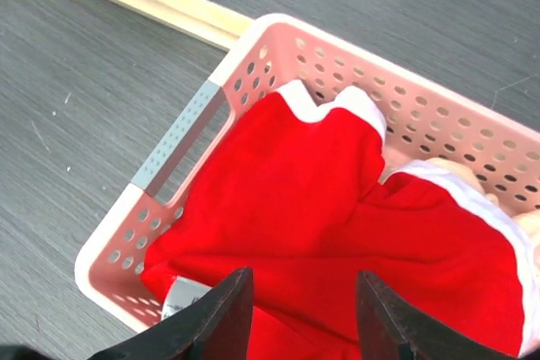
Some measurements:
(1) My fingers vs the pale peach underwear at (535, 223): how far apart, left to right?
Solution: Roughly 15.0 cm right.
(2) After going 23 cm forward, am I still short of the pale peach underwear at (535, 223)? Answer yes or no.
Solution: No
